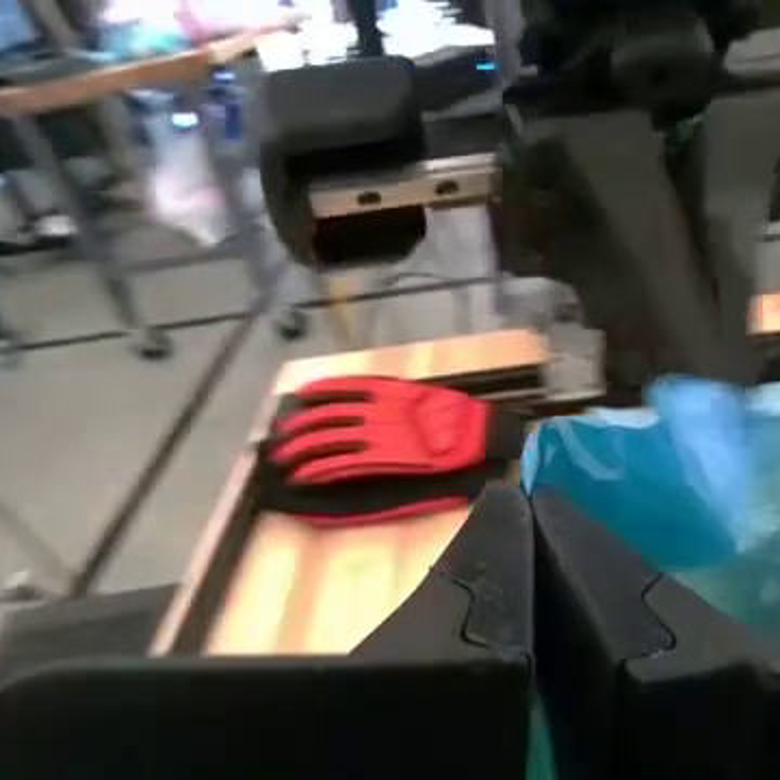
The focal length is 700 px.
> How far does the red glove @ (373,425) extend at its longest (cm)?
Estimated 22.3cm.
